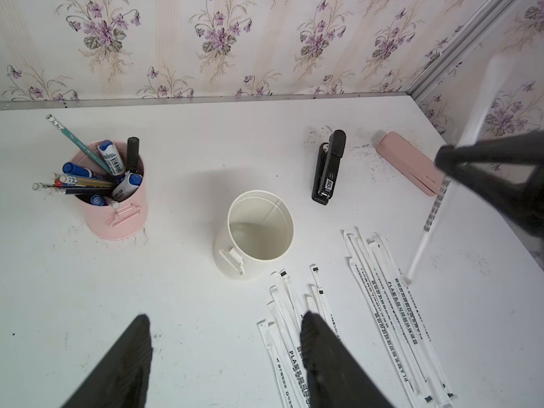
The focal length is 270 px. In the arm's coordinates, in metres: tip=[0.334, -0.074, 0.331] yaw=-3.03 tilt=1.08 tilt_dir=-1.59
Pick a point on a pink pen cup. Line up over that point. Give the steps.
Pink pen cup: pixel (121, 217)
Spot straight below the gripper: (176, 358)
Offset right in the picture ≈ -0.092 m
Offset up in the picture ≈ 0.140 m
Picture right, in the arm's axes = (cos(yaw), sin(yaw)) = (cos(-3.03), sin(-3.03)) = (-0.994, -0.111)
Picture up, in the arm's axes = (-sin(yaw), cos(yaw)) = (0.111, -0.994)
Move = offset right × picture right + offset up × picture up = -0.092 × (-0.994, -0.111) + 0.140 × (0.111, -0.994) = (0.107, -0.129) m
New position = tip + move = (0.334, -0.074) + (0.107, -0.129) = (0.441, -0.203) m
Length of the move = √(0.107² + (-0.129)²) = 0.168 m
Lined up to begin with (within 0.02 m)? 0.168 ≥ 0.02, so no
